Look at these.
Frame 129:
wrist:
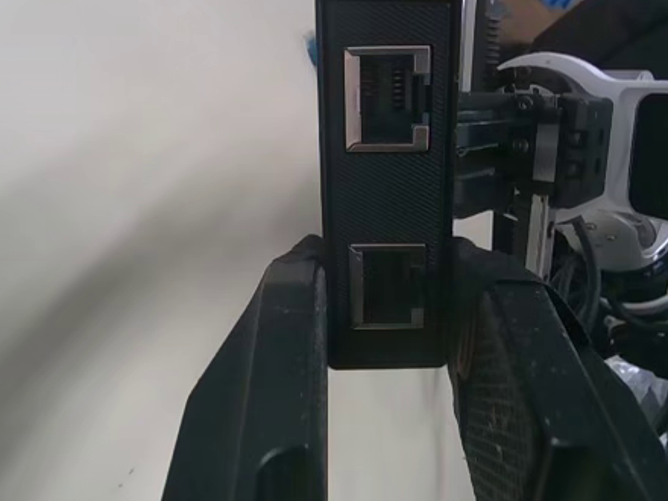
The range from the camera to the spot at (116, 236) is 24 centimetres.
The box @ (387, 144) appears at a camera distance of 9 centimetres.
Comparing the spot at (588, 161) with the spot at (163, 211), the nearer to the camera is the spot at (588, 161).
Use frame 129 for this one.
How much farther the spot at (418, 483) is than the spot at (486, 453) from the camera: 23 centimetres.
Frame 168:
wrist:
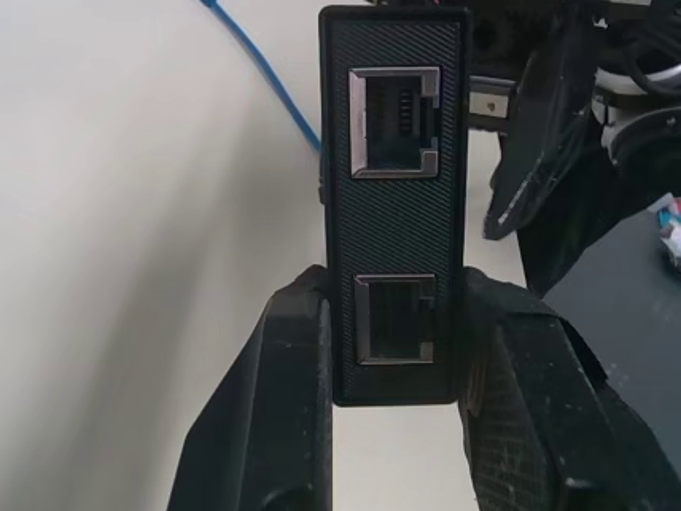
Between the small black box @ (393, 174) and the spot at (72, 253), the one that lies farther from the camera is the spot at (72, 253).
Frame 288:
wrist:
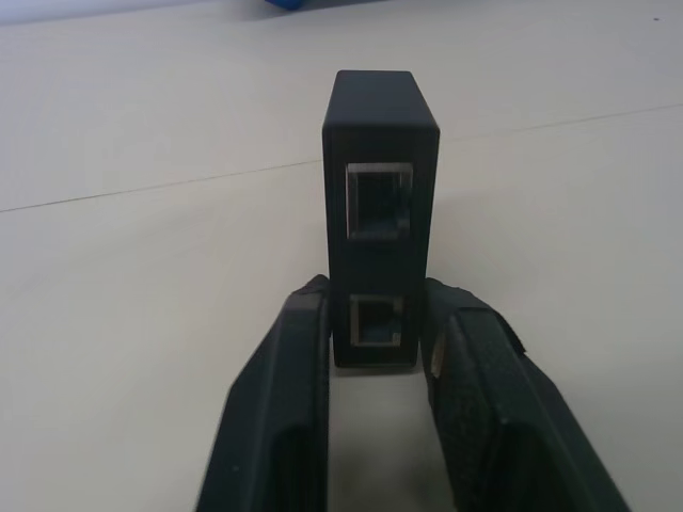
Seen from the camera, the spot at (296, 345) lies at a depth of 7 centimetres.
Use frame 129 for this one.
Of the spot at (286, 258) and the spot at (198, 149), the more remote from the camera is the spot at (198, 149).
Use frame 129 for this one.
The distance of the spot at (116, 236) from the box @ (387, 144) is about 18 centimetres.
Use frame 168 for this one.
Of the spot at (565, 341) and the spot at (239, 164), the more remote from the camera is the spot at (239, 164).
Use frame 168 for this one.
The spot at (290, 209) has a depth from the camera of 34 centimetres.
